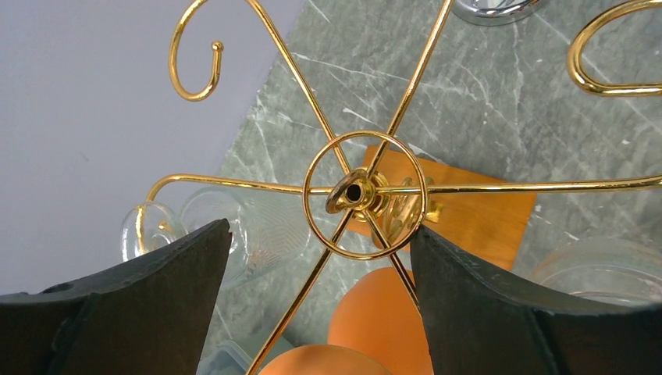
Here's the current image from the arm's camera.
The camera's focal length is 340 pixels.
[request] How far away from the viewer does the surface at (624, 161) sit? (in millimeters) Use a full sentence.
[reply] Judging by eye, the surface at (624, 161) is 365mm from the camera.
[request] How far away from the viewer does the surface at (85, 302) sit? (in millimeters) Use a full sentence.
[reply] Judging by eye, the surface at (85, 302) is 64mm from the camera.
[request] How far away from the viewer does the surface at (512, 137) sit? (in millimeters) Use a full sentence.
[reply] Judging by eye, the surface at (512, 137) is 412mm from the camera.
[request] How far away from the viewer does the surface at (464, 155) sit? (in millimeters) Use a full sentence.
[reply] Judging by eye, the surface at (464, 155) is 433mm from the camera.
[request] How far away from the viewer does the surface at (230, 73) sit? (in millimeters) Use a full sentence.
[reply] Judging by eye, the surface at (230, 73) is 518mm from the camera.
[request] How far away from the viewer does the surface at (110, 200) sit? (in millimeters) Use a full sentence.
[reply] Judging by eye, the surface at (110, 200) is 480mm from the camera.
